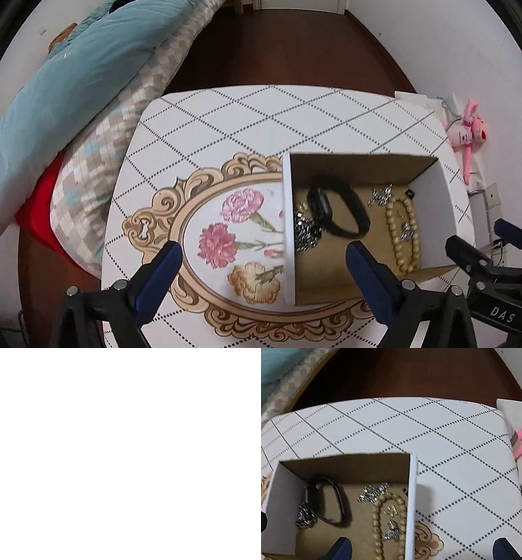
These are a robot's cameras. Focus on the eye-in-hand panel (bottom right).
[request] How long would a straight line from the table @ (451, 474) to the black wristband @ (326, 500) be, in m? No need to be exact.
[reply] 0.18 m.
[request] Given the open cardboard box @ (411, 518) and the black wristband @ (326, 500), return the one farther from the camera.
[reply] The black wristband.
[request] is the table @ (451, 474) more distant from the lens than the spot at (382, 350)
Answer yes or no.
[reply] No.
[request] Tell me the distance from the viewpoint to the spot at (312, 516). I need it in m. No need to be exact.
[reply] 0.21 m.
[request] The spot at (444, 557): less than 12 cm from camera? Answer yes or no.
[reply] No.
